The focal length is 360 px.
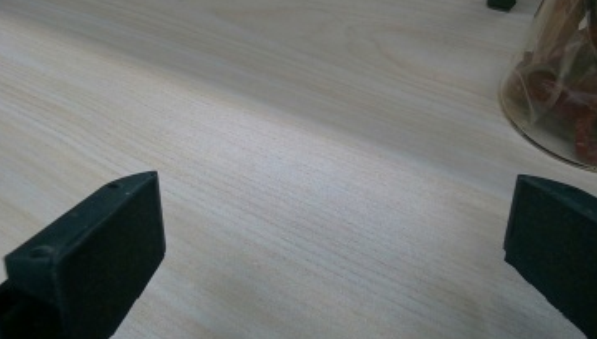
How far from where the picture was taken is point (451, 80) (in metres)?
0.159

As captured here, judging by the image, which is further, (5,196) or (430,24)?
(430,24)

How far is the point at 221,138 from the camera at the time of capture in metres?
0.148

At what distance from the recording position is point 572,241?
0.072m

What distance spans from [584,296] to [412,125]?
0.087 meters

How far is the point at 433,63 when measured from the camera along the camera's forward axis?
166 mm

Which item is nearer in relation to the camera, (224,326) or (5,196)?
(224,326)

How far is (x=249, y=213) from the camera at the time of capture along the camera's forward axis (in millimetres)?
127

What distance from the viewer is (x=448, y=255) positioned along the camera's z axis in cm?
11.5

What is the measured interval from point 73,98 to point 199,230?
0.319 ft

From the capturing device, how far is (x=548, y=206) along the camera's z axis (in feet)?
0.251

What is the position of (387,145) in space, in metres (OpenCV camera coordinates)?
(0.035, -0.009, 0.141)

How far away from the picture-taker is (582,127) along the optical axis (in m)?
0.121

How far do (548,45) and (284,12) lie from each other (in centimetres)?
12.9

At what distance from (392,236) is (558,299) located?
0.050m

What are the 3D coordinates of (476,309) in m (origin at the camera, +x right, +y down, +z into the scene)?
(0.052, 0.041, 0.105)

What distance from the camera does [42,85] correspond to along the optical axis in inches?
6.78

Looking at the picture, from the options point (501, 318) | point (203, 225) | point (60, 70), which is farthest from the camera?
point (60, 70)

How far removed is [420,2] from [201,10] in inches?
4.81

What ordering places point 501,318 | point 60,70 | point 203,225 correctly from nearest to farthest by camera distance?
1. point 501,318
2. point 203,225
3. point 60,70

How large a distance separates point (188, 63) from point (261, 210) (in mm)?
91

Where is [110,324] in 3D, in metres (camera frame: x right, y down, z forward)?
(-0.032, 0.027, 0.063)

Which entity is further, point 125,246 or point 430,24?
point 430,24
